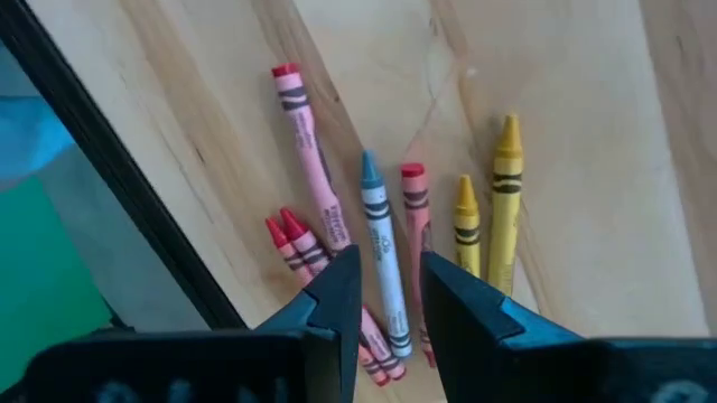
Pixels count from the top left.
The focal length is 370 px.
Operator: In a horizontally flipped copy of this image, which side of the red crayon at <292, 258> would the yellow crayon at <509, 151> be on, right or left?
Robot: Left.
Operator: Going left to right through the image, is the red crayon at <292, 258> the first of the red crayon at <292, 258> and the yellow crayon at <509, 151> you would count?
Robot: Yes.
